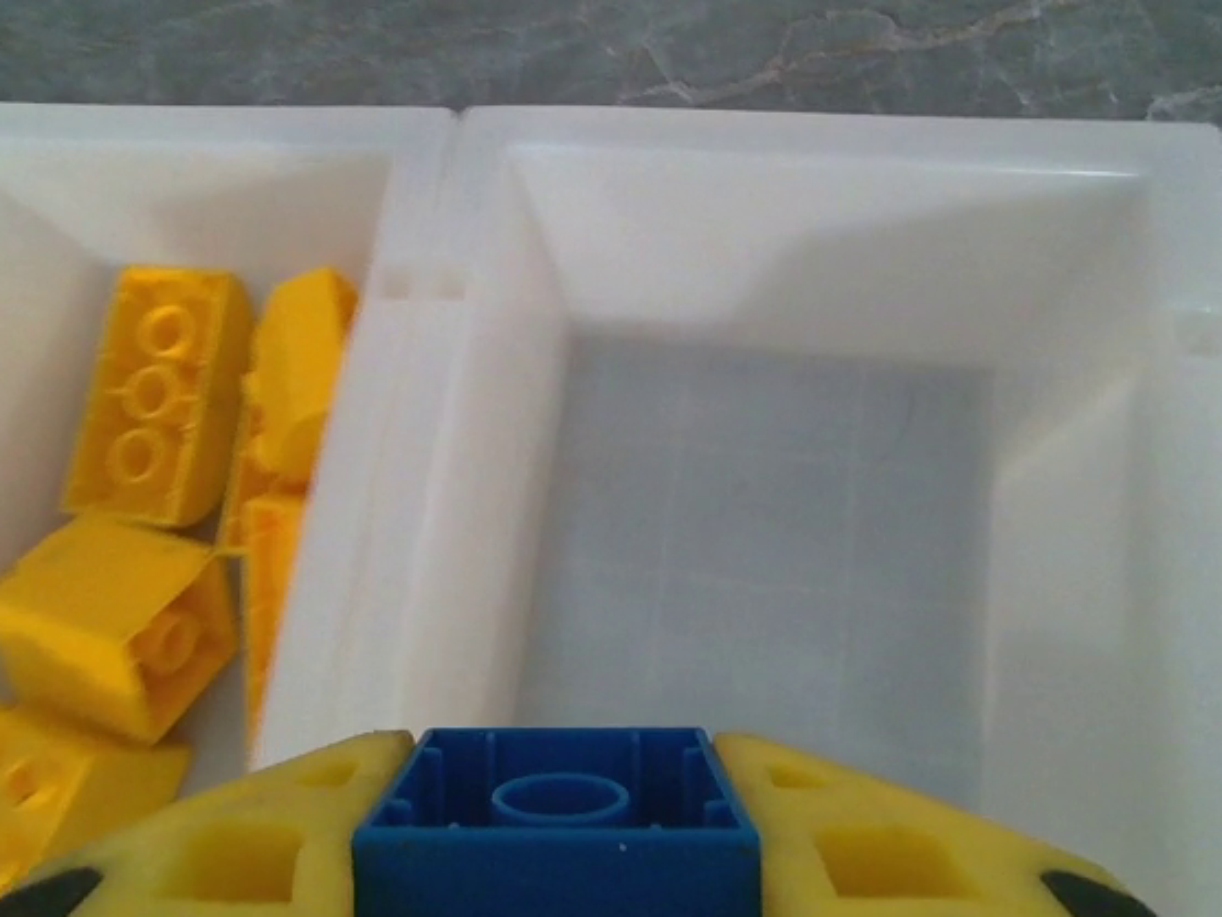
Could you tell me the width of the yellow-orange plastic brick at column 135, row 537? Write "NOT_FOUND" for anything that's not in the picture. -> 4.9 cm.
